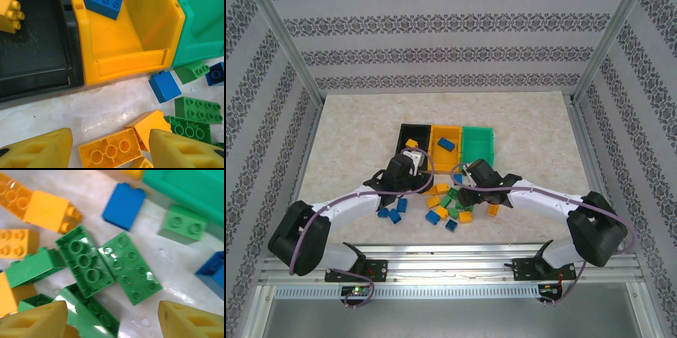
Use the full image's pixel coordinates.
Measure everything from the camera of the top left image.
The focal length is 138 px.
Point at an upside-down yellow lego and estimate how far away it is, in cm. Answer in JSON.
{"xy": [105, 154], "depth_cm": 14.4}
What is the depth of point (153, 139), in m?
0.086
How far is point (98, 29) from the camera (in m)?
0.211
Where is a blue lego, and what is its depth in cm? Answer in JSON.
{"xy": [103, 7], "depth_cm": 20.9}
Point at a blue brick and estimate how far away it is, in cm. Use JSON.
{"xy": [164, 85], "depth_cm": 19.7}
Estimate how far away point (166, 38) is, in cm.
17.5
